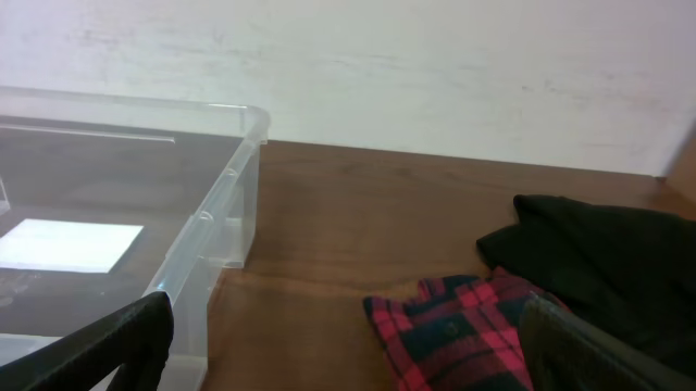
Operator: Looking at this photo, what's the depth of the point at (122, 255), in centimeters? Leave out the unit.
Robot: 32.9
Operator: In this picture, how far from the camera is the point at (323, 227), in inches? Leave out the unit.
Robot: 16.3
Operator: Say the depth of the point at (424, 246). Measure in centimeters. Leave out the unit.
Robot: 39.9
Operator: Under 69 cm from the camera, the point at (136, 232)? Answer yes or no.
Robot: yes
